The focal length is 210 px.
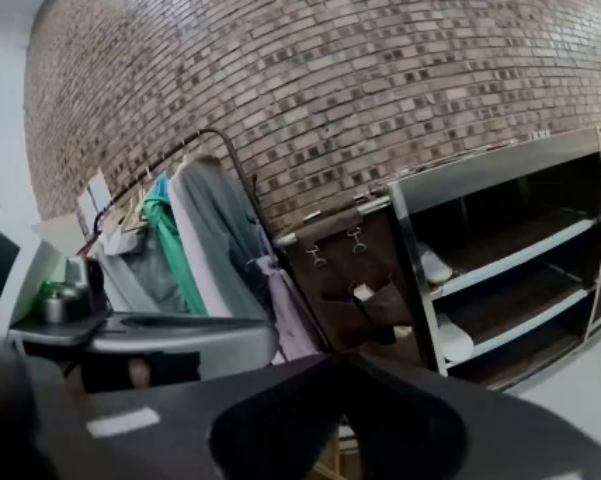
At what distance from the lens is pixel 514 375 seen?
0.487 metres

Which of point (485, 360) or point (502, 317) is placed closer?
point (502, 317)

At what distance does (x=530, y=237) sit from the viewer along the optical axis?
415 millimetres

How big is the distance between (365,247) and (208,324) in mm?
411

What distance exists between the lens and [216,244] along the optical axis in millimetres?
587

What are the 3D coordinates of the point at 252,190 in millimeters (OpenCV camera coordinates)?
(-179, -181, 781)

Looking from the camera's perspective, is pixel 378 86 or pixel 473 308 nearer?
pixel 473 308

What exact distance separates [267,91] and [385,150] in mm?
592

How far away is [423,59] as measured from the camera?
26.96 inches

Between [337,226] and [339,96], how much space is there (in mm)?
699

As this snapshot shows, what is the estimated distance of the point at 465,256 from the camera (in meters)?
0.520

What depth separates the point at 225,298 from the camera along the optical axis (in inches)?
24.65

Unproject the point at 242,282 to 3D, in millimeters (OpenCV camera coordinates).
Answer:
(-165, 118, 594)

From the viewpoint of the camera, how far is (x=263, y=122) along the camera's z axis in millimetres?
913

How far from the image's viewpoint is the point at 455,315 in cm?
65.5

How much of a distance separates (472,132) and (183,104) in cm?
141.5

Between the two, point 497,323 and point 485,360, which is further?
point 485,360
